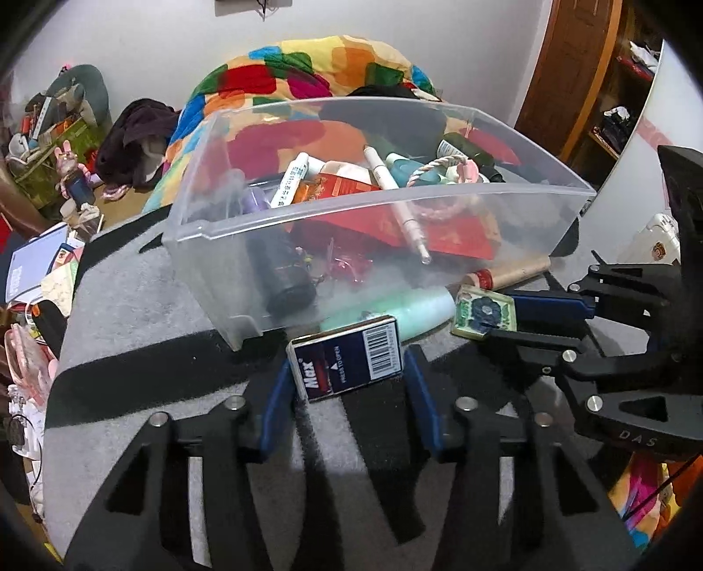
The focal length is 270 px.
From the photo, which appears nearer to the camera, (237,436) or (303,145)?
(237,436)

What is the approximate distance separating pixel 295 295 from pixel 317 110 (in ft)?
0.533

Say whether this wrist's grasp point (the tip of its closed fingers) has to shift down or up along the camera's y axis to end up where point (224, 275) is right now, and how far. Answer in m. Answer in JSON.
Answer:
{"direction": "up", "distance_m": 0.038}

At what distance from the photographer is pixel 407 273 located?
0.424ft

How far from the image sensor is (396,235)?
104 millimetres

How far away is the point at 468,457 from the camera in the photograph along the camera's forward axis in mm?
53

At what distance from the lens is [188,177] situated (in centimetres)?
9.0

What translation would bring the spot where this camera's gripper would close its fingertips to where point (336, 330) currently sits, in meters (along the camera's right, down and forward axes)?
(-0.006, -0.015, -0.018)

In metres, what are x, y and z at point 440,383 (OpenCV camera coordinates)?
(0.032, 0.036, 0.089)

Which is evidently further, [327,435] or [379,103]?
[379,103]

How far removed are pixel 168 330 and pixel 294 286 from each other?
0.283 feet

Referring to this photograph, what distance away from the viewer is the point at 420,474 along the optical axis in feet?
0.302

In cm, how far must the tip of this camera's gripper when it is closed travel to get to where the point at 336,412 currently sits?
3.1

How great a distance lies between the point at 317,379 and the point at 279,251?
56 mm

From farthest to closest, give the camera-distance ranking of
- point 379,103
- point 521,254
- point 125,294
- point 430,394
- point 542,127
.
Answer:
point 542,127 → point 379,103 → point 521,254 → point 125,294 → point 430,394

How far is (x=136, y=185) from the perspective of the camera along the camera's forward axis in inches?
23.60

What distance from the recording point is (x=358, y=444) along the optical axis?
0.101m

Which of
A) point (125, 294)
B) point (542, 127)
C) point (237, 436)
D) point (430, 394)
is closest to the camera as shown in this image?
point (237, 436)

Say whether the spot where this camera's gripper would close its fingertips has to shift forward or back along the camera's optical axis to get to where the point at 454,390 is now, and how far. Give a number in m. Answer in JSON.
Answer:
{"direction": "back", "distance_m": 0.046}

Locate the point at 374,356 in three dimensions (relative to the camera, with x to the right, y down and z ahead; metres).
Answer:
(0.010, 0.032, 0.115)

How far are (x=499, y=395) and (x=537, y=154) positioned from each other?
197 millimetres

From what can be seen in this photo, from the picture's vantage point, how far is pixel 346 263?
0.109m

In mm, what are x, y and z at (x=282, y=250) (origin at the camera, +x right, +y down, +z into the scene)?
(-24, -12, 90)

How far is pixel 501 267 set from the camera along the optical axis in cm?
15.5

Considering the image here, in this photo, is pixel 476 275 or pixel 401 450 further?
pixel 476 275

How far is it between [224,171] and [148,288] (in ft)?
0.325

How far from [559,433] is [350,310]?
0.348 ft
